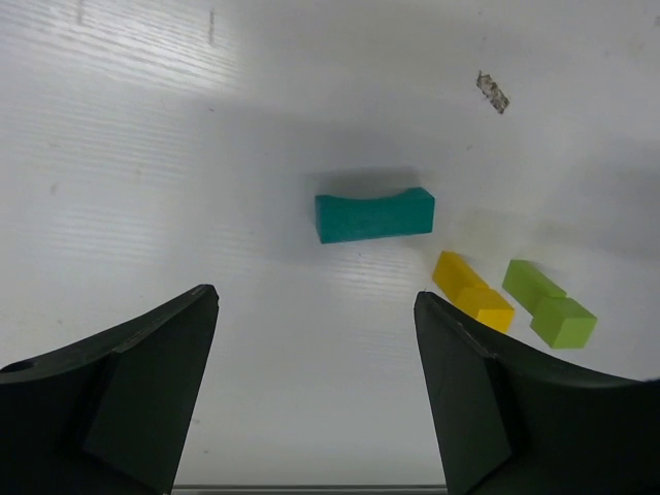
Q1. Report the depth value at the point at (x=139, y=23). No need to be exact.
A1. 21 cm.

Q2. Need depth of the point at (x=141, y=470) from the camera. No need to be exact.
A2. 9 cm.

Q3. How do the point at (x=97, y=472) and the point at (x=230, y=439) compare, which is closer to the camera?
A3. The point at (x=97, y=472).

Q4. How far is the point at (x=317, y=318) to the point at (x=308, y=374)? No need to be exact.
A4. 6 cm.

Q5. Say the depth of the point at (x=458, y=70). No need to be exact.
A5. 25 cm.

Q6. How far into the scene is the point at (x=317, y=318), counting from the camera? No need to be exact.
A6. 31 cm.

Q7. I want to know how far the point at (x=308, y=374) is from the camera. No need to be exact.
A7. 34 cm.

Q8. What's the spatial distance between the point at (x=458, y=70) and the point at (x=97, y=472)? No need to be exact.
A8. 26 cm.

